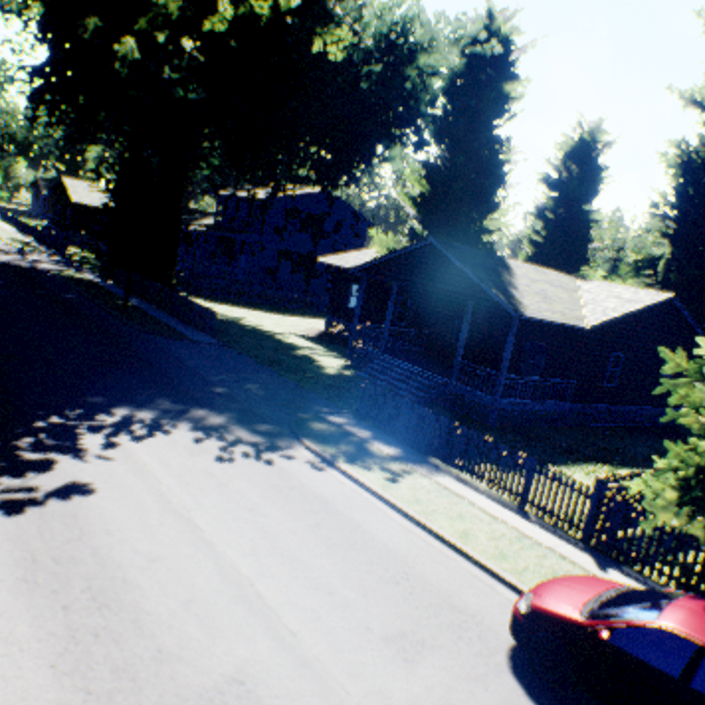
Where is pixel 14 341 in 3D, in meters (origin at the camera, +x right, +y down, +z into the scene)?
(-11.06, -0.38, 22.58)

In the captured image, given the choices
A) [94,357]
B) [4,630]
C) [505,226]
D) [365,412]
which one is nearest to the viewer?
[4,630]

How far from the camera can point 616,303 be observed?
27625 millimetres

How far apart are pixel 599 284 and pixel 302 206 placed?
30.1m

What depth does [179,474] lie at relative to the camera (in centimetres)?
1377

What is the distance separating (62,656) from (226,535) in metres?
3.82

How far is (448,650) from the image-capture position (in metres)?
9.05

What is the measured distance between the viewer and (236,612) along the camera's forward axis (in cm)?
916

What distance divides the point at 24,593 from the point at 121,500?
10.7ft

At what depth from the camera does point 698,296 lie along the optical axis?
32563mm

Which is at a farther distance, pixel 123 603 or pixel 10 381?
pixel 10 381

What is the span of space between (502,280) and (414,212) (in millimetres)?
14283

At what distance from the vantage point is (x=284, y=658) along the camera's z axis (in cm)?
832

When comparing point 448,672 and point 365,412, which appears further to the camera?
point 365,412

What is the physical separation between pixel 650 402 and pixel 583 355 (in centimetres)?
704

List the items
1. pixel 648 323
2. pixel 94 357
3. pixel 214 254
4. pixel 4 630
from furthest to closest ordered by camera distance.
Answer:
pixel 214 254
pixel 648 323
pixel 94 357
pixel 4 630

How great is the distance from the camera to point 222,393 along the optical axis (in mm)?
21010

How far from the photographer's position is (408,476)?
1605 cm

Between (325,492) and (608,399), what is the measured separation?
741 inches

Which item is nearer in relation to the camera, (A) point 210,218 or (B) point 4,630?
(B) point 4,630

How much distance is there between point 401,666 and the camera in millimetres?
8512

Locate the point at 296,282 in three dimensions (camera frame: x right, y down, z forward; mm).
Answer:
(-4556, -6164, 55979)

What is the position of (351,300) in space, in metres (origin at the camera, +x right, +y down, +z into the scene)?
(0.18, -3.62, 43.43)
